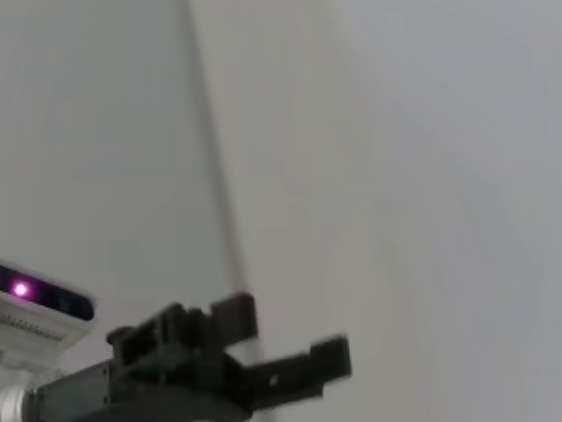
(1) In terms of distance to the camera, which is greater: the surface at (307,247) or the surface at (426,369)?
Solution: The surface at (307,247).
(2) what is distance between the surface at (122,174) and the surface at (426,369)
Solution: Around 625 mm.
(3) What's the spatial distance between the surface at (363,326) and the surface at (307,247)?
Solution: Around 145 mm.
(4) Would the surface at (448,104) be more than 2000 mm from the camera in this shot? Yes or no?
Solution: No.
